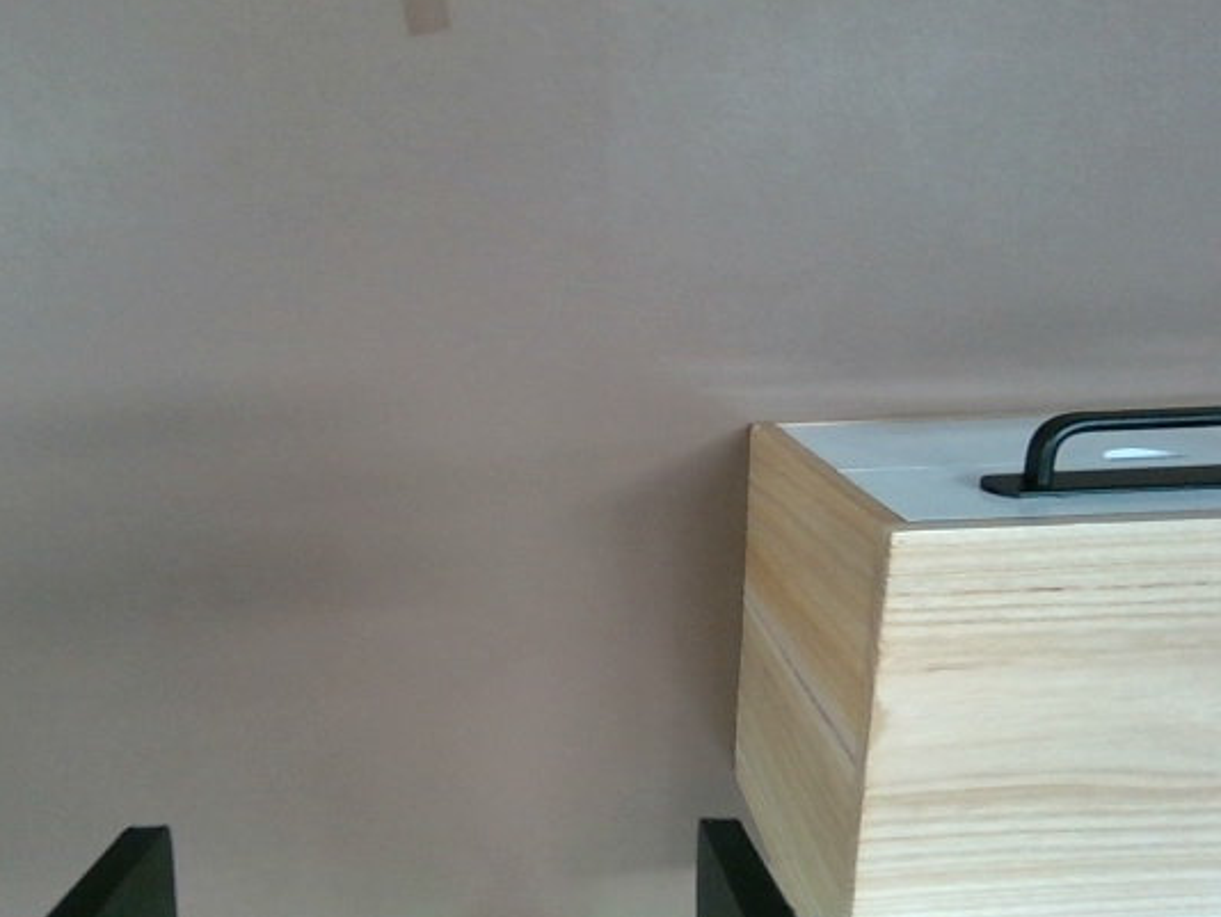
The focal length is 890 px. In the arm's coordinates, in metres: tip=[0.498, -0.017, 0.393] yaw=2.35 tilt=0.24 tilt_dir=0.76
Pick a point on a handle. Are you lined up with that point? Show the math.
Handle: at (1041, 476)
Spot straight below the gripper: (480, 396)
Error right in the image ≈ 0.263 m
Error up in the image ≈ -0.013 m
Image right, in the arm's axes = (cos(yaw), sin(yaw)) = (cos(2.35), sin(2.35)) = (-0.703, 0.711)
Image up, in the arm's axes = (-sin(yaw), cos(yaw)) = (-0.711, -0.703)
Move = error right × image right + error up × image up = 0.263 × (-0.703, 0.711) + (-0.013) × (-0.711, -0.703) = (-0.176, 0.196) m
Goal = tip + move = (0.498, -0.017) + (-0.176, 0.196) = (0.322, 0.179) m
Distance to move = √((-0.176)² + 0.196²) = 0.263 m
Lined up (within 0.02 m)? 0.263 ≥ 0.02, so no
